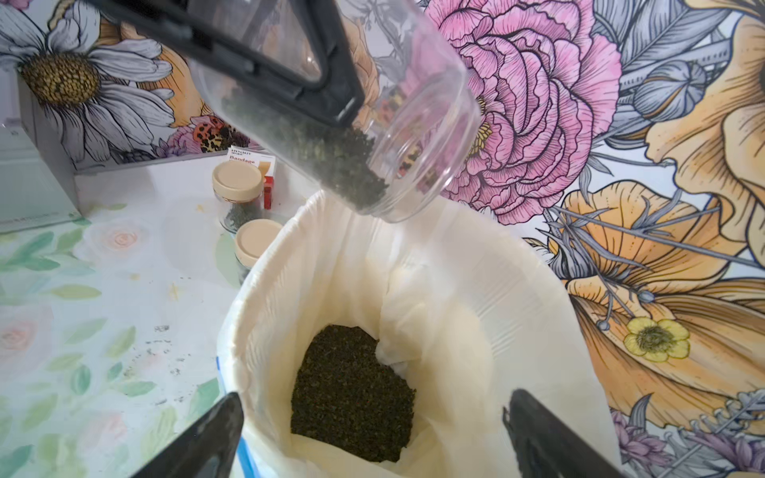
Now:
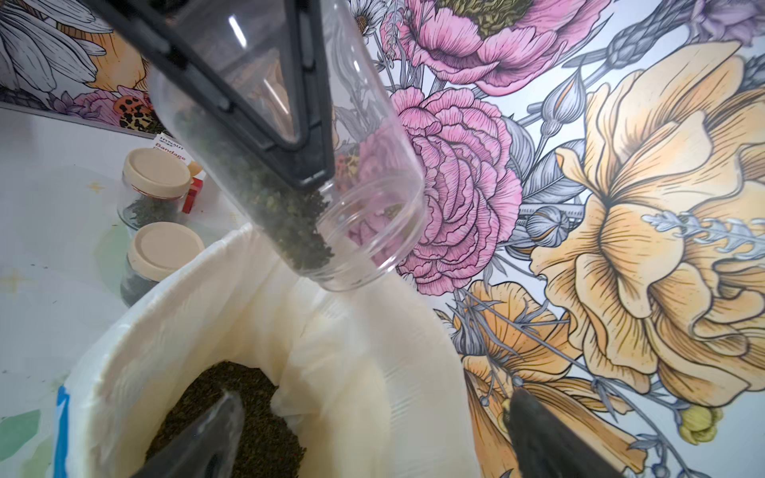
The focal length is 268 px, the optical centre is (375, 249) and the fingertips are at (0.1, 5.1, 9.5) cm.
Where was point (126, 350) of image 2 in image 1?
[245, 321]
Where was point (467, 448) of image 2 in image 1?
[585, 372]
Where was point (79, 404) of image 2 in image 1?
[224, 364]
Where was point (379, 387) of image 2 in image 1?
[473, 326]
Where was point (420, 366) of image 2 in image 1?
[515, 297]
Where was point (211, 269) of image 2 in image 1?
[292, 245]
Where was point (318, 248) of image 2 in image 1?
[371, 182]
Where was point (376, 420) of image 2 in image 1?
[477, 357]
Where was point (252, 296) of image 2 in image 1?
[335, 264]
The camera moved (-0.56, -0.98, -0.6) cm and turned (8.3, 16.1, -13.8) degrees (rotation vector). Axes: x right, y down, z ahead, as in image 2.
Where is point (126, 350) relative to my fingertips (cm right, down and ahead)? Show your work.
Match in image 1: (245, 321)
Lens distortion: small, but non-square pixels can throw off triangulation
Depth ≈ 12.6 cm
Right of the camera ≈ -11.8 cm
Down from the camera ≈ 4.4 cm
From the fingertips = (right, down, depth) - fingertips = (-11.8, 4.4, 12.6) - (0.1, 5.1, 9.5) = (-11.9, -0.7, 3.1) cm
Between the fingers? no
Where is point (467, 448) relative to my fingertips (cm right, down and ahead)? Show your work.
Match in image 1: (585, 372)
Lens distortion: small, but non-square pixels can throw off triangulation
Depth ≈ 21.7 cm
Right of the camera ≈ 7.4 cm
Down from the camera ≈ 15.0 cm
From the fingertips = (right, down, depth) - fingertips = (7.4, 15.0, 21.7) - (0.1, 5.1, 9.5) = (7.3, 9.9, 12.2) cm
Between the fingers? no
